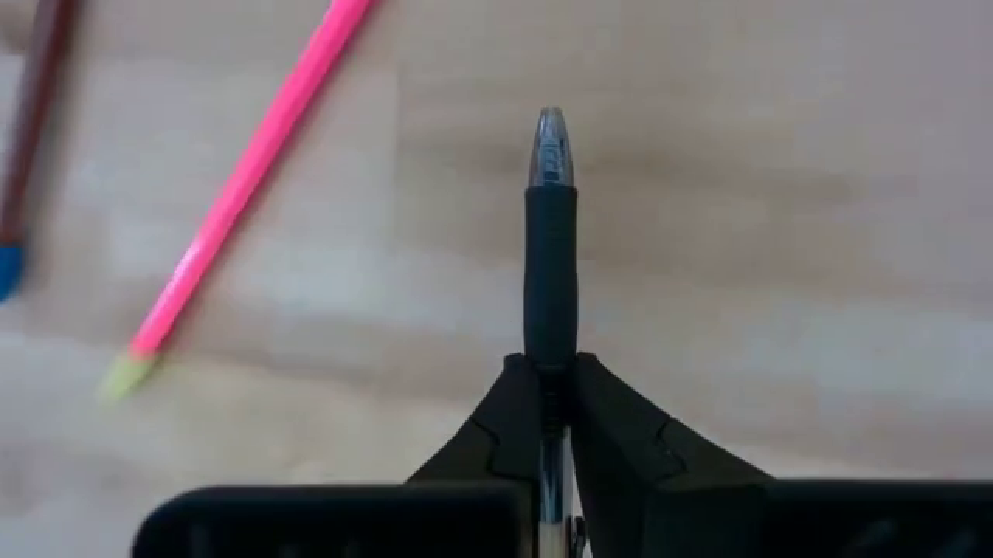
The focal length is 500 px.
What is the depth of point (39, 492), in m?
0.179
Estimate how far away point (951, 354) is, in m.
0.110
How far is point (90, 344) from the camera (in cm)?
15.8
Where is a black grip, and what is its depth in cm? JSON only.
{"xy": [550, 258], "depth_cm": 9.7}
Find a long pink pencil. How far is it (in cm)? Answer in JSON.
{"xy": [335, 33], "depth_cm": 11.9}
